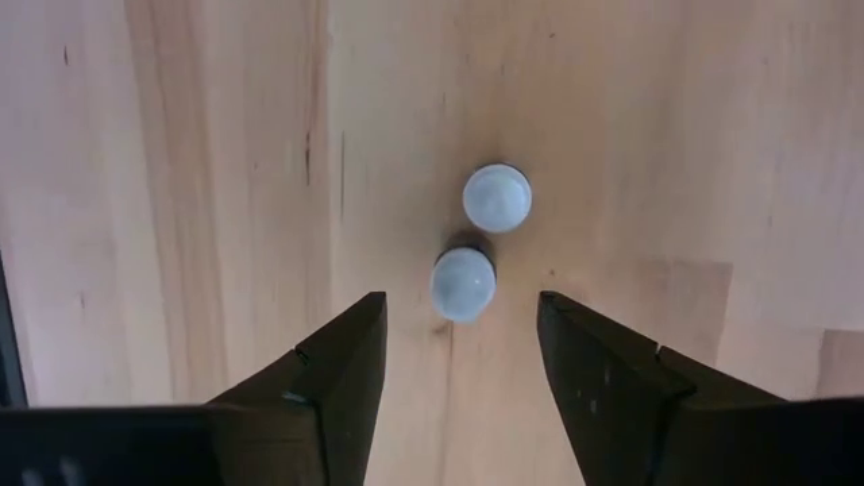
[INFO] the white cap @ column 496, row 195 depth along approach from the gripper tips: 0.008 meters.
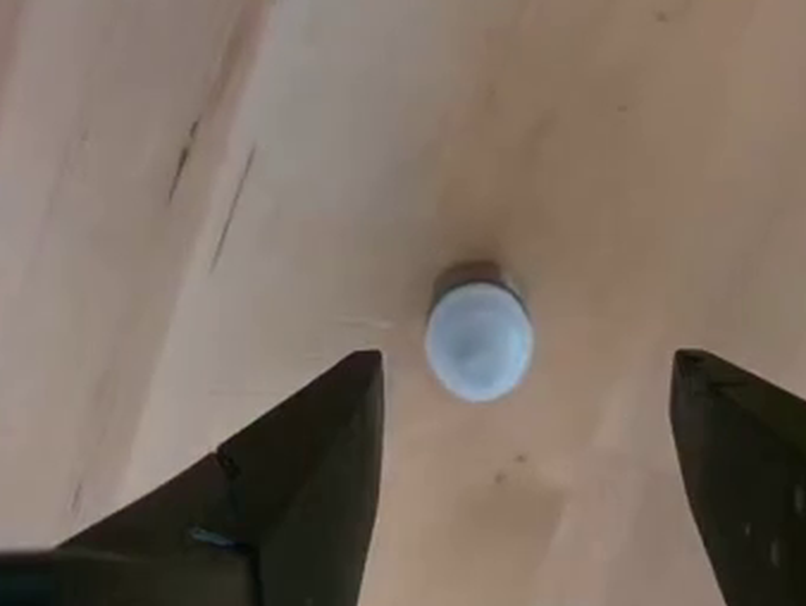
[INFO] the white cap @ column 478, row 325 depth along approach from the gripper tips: 0.015 meters.
